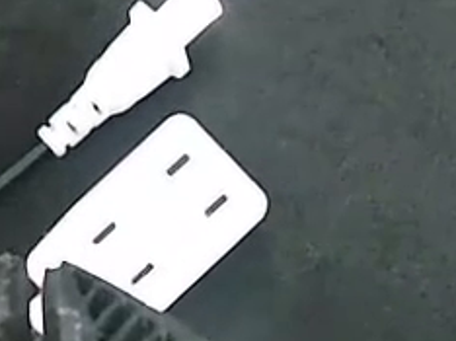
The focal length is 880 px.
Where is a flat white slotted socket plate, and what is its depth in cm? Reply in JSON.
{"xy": [154, 203], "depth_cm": 18.8}
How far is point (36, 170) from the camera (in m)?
0.21
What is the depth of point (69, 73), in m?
0.21
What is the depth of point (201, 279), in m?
0.20
